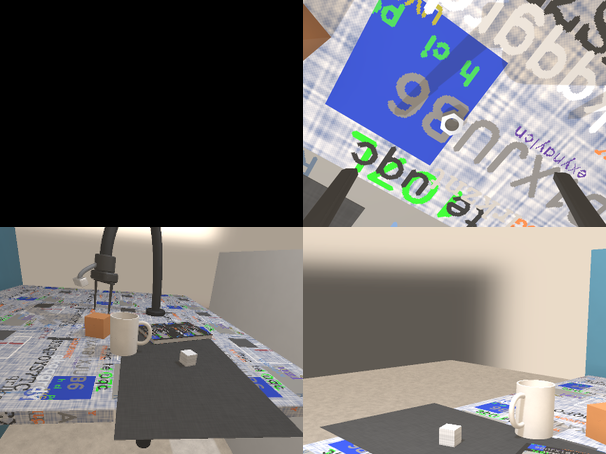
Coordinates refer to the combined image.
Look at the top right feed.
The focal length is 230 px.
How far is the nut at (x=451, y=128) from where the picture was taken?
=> about 0.143 m
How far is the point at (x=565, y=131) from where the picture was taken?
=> about 0.146 m
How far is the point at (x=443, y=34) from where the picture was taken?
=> about 0.127 m
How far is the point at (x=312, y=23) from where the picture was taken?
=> about 0.120 m
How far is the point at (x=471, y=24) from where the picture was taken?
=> about 0.125 m
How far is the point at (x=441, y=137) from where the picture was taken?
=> about 0.149 m
